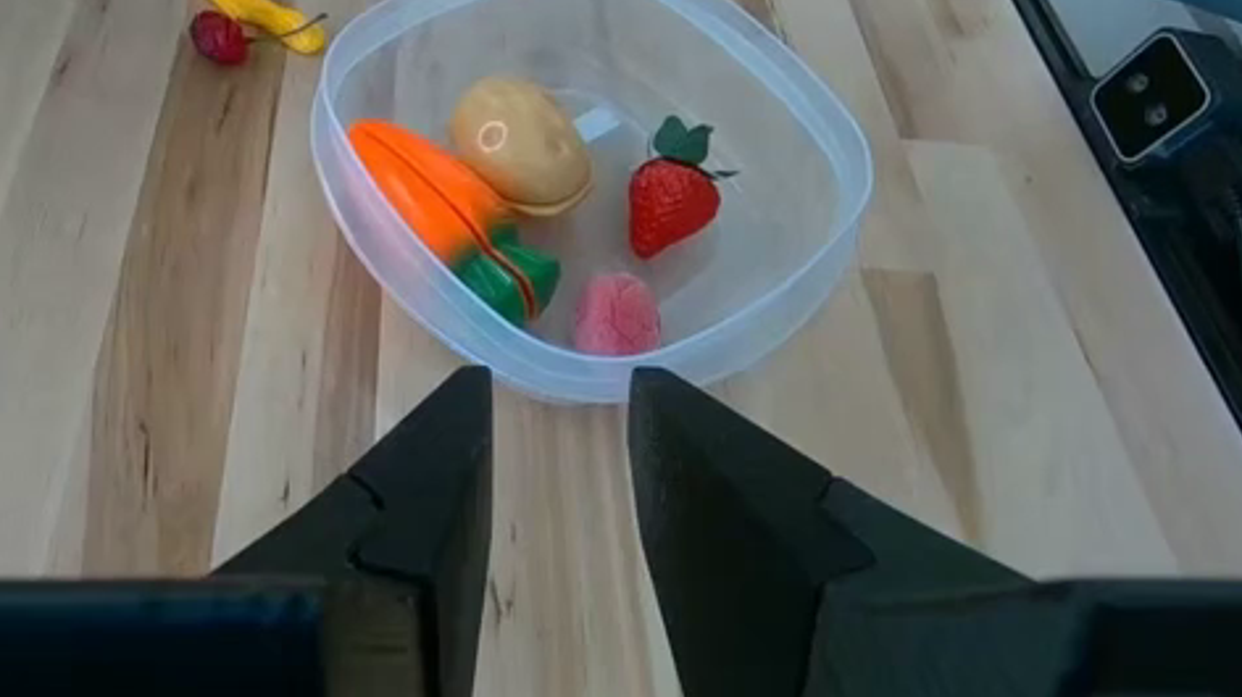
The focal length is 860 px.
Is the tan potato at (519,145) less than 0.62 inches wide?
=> No.
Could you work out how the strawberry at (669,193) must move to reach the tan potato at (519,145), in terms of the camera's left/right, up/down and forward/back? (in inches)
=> 2.0 left; 0.6 up; 0.4 back
